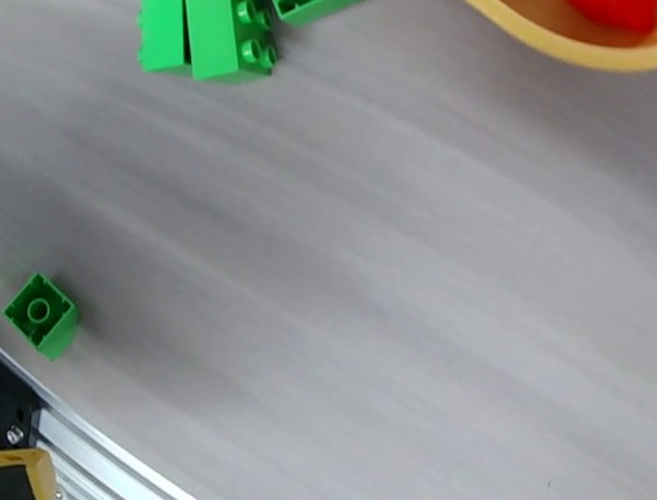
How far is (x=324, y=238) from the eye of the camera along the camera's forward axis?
0.22 metres

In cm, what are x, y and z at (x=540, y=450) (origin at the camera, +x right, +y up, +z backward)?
(9.3, -8.5, -21.2)

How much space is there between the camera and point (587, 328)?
197mm

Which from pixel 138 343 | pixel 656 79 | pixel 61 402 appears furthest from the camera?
pixel 61 402

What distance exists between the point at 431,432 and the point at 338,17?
177 mm

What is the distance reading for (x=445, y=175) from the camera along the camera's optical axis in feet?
0.67

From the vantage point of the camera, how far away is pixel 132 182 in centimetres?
24.6

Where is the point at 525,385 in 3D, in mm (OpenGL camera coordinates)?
(82, -54, -210)

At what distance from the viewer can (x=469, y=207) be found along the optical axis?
20.4 cm

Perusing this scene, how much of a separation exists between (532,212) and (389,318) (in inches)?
2.85

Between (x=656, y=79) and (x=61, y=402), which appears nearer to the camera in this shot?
(x=656, y=79)

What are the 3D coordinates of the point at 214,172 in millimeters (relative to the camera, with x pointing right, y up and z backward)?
(-49, 34, -232)

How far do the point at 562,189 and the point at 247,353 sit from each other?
0.504ft

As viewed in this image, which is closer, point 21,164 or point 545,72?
point 545,72

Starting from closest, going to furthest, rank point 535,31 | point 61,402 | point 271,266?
1. point 535,31
2. point 271,266
3. point 61,402

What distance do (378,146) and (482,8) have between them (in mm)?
87

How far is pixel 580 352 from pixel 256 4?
189 mm

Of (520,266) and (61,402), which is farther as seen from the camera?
(61,402)

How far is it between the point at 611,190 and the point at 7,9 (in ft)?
1.06

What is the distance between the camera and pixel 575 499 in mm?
211

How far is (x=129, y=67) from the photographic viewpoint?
235 mm

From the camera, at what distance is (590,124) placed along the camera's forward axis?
0.601ft

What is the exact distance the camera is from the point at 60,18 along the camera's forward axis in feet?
0.79
